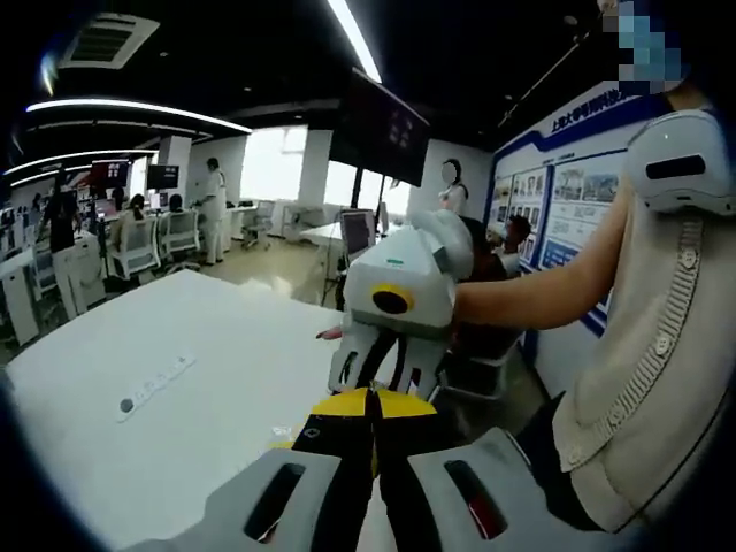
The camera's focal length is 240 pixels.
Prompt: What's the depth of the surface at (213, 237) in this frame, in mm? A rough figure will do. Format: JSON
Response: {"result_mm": 2999}

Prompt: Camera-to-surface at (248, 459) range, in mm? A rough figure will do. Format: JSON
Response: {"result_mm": 284}

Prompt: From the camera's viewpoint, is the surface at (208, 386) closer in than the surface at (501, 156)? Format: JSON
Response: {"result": true}

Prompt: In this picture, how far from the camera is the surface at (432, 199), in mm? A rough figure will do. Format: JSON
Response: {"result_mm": 4501}

